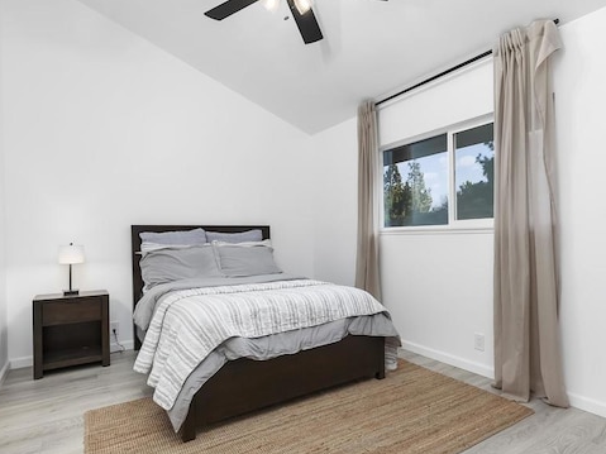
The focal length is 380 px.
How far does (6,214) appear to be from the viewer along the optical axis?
3244 mm

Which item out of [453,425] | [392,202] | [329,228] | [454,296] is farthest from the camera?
[329,228]

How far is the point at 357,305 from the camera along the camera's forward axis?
252 cm

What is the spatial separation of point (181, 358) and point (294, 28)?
2.61 meters

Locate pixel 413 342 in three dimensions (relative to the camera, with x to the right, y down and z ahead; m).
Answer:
(0.99, 1.04, 3.31)

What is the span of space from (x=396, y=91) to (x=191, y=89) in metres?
2.08

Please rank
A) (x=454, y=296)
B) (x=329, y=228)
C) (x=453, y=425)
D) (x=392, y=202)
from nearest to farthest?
(x=453, y=425) < (x=454, y=296) < (x=392, y=202) < (x=329, y=228)

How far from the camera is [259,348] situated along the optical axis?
212 centimetres

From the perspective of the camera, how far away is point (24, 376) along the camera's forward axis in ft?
9.88

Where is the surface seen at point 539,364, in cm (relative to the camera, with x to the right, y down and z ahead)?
(149, 87, 225)

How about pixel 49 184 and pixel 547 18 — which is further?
pixel 49 184

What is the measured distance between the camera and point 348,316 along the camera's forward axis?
8.10 ft

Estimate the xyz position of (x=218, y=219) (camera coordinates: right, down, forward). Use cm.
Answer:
(-89, -7, 415)

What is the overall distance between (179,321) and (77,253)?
1.54 meters

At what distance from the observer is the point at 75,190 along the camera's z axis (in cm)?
350

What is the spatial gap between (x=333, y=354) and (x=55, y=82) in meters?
3.24

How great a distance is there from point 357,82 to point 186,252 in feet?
7.17

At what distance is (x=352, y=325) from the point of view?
8.12ft

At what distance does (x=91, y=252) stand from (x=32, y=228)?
18.3 inches

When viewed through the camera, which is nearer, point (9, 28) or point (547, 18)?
point (547, 18)

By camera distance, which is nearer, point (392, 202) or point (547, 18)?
point (547, 18)

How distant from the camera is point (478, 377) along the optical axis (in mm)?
2638

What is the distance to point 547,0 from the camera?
7.12 feet
